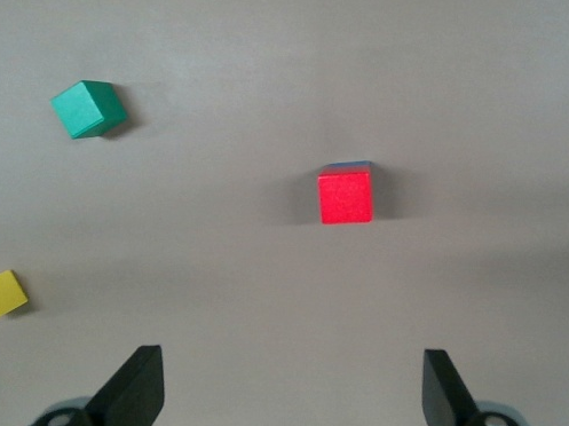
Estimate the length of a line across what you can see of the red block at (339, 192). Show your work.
Physical size ≈ 4.9 cm
Endpoints: (320, 194), (371, 191)
Apparent size = √((371 − 320)² + (194 − 191)²) = 51 px
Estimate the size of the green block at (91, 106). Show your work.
Physical size ≈ 6.6 cm
Endpoints: (63, 123), (115, 93)
Apparent size = √((115 − 63)² + (123 − 93)²) = 60 px
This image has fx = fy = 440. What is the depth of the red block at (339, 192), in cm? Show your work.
Distance = focal length × physical size / apparent size = 440 × 4.9 / 51 = 42.3 cm
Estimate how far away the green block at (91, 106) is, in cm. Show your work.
Distance = focal length × physical size / apparent size = 440 × 6.6 / 60 = 48.4 cm
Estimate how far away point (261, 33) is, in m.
0.50
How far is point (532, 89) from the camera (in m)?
0.48
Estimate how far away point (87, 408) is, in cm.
11.4
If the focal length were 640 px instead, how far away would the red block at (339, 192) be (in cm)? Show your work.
Distance = focal length × physical size / apparent size = 640 × 4.9 / 51 = 61.5 cm
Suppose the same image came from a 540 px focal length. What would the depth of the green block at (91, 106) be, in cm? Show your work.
Distance = focal length × physical size / apparent size = 540 × 6.6 / 60 = 59.4 cm
